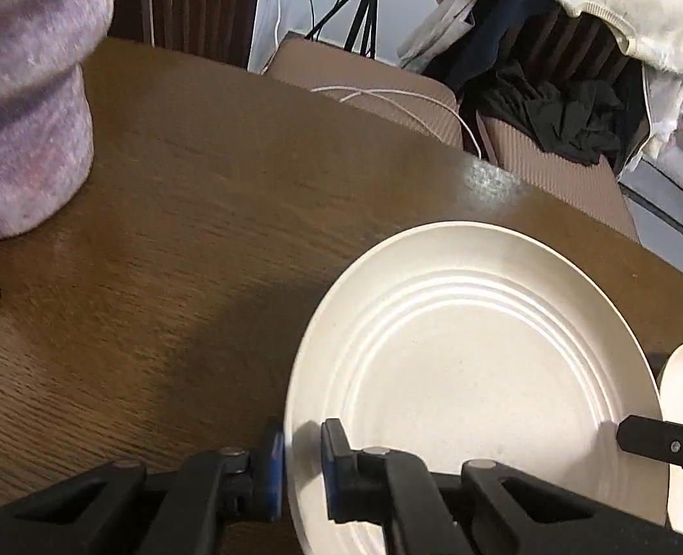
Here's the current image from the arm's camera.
Q1. From the camera, how far is the surface at 133,443?
1) 0.091 m
2) 0.197 m
3) 0.428 m
A1. 2) 0.197 m

Q2. Check whether the distance from the camera to the surface at 147,116 is below 0.42 m.
1) Yes
2) No
A2. 1) Yes

Q3. What's the camera's distance to the surface at 590,195?
1) 1.819 m
2) 0.449 m
3) 0.903 m
A3. 3) 0.903 m

